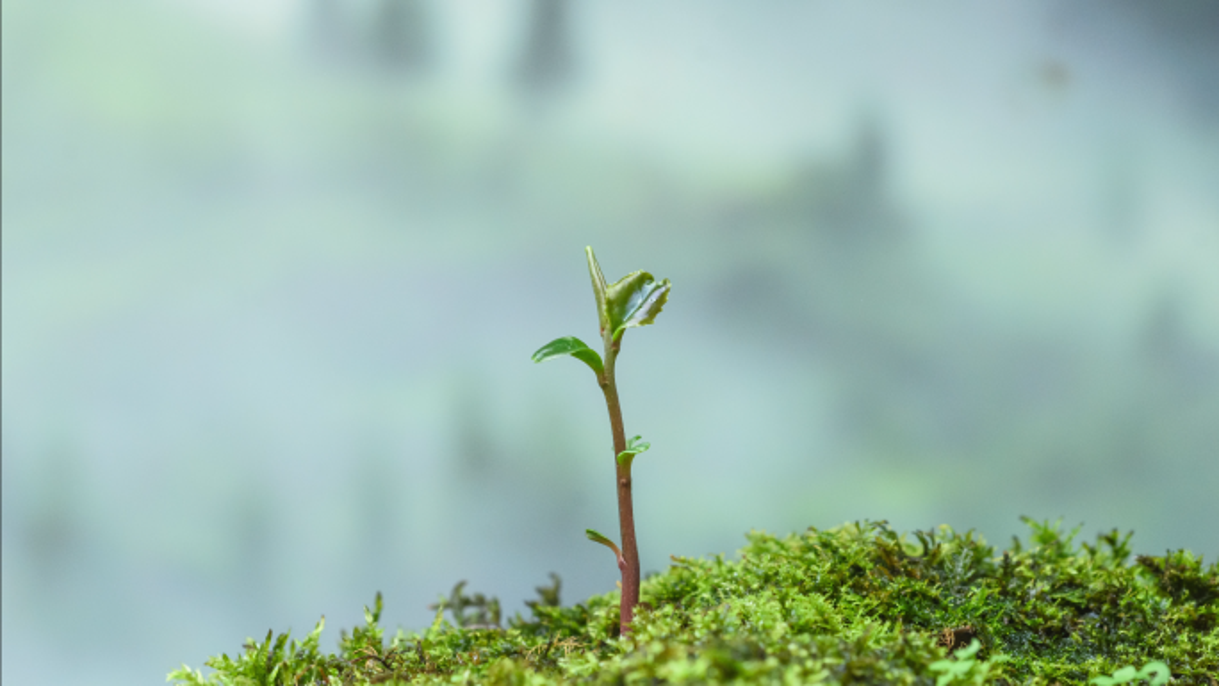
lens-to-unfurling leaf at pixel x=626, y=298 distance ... 15.0 centimeters
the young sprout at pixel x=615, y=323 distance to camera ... 15.2 centimeters
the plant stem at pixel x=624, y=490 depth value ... 15.4 centimeters
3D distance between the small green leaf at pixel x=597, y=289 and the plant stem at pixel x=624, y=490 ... 3.8 centimeters
